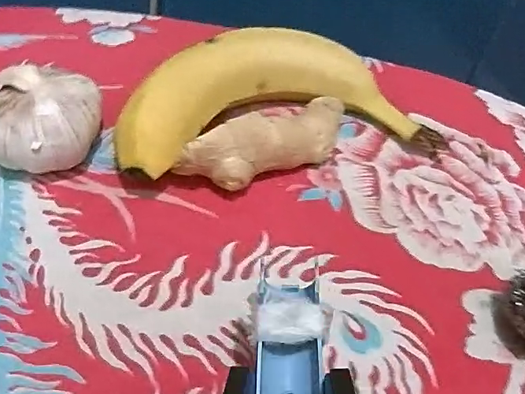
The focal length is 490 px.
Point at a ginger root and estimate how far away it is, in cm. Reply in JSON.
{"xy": [249, 145], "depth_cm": 19.7}
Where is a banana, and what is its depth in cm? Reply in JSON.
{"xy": [258, 64], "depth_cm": 22.2}
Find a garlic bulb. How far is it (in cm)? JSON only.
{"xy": [39, 120], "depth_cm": 16.7}
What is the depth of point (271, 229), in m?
0.20
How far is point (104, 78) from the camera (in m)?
0.24
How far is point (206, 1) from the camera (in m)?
0.41
